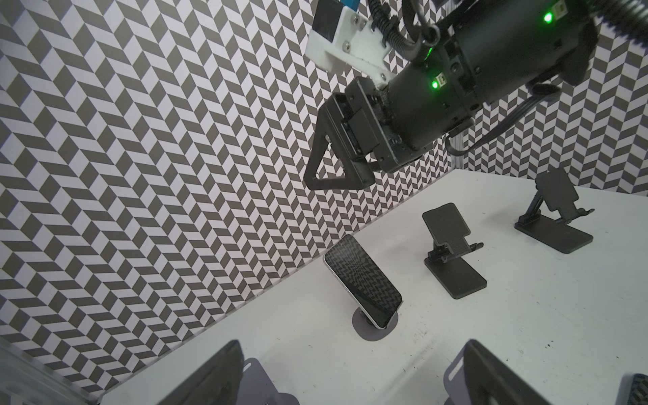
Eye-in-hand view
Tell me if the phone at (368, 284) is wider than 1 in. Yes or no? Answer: yes
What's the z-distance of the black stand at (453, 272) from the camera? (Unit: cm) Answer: 45
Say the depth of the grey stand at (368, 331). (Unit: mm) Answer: 400
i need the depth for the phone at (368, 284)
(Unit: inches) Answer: 14
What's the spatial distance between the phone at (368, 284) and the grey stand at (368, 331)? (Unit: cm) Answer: 9
